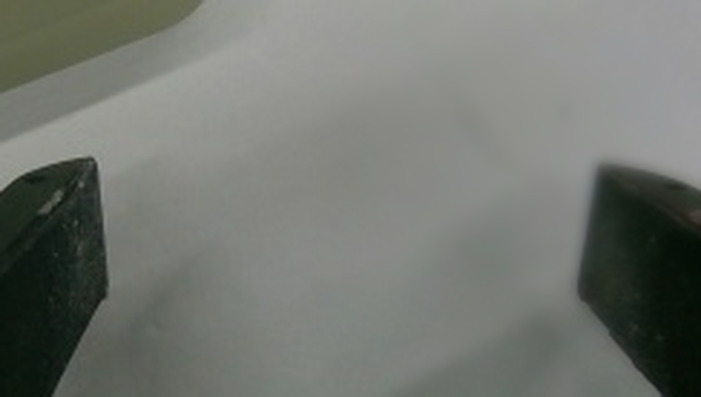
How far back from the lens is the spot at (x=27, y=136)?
about 11.7 cm
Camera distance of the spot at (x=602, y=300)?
about 10.2 cm
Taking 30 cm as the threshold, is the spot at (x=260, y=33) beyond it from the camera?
no
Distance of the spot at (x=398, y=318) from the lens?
about 11.0 cm
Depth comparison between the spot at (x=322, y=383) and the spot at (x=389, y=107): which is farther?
the spot at (x=389, y=107)
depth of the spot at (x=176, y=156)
about 11.8 cm
